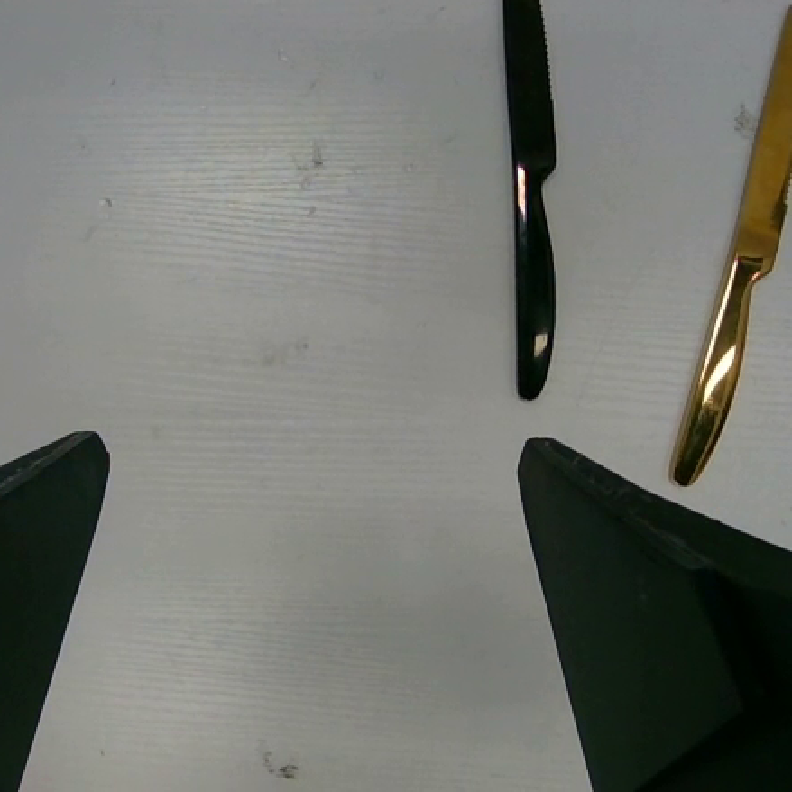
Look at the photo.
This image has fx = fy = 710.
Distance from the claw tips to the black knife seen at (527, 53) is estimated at 24.0cm.
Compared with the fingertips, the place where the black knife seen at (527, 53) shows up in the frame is higher.
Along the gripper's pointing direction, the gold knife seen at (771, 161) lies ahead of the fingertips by 18.7cm.
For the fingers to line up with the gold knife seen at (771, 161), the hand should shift 19.6cm right.
